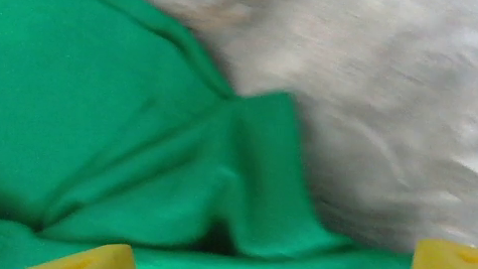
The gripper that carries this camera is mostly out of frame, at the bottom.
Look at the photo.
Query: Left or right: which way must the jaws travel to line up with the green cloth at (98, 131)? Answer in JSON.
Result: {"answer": "left"}
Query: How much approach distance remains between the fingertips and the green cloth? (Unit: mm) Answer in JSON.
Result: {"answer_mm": 99}
